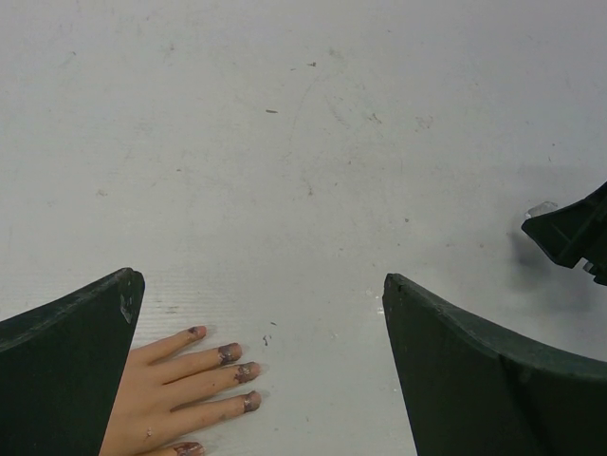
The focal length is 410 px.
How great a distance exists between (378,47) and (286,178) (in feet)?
0.800

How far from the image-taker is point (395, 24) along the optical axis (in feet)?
1.847

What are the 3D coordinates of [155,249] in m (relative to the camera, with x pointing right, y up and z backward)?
(-0.129, -0.018, -0.346)

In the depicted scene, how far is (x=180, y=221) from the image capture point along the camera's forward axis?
1.191 feet

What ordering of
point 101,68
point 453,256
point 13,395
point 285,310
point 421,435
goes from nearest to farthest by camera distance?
point 13,395 < point 421,435 < point 285,310 < point 101,68 < point 453,256

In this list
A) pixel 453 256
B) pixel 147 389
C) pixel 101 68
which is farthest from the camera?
pixel 453 256

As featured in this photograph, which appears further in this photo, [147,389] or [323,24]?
[323,24]

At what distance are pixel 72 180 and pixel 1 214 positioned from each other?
0.061 m

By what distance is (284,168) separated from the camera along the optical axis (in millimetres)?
420

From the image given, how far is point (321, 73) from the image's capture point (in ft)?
1.593

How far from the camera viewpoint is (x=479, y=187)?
0.501 metres

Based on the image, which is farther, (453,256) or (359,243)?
(453,256)

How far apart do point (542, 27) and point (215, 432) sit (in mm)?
750

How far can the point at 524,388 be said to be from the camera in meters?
0.066

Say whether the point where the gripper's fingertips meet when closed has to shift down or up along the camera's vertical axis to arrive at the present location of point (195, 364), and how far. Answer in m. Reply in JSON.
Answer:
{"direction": "down", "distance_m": 0.084}

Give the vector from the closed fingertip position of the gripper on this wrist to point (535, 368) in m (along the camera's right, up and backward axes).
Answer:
(0.053, -0.004, 0.080)

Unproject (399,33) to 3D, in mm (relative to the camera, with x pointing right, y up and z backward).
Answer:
(128, 259, -559)

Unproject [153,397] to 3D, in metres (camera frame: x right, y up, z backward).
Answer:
(-0.104, -0.117, -0.273)

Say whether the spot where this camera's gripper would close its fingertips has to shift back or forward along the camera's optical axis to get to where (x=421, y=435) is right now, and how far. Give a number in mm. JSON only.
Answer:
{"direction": "back", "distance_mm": 37}

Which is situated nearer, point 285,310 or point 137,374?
point 137,374

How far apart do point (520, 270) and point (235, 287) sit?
0.323 m

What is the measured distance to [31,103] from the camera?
1.172 ft

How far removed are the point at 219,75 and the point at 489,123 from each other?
0.351 metres

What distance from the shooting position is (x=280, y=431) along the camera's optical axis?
0.327m

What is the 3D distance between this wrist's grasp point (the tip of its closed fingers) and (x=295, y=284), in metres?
0.232

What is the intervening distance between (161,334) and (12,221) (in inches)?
6.01

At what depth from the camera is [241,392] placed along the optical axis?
0.327 metres
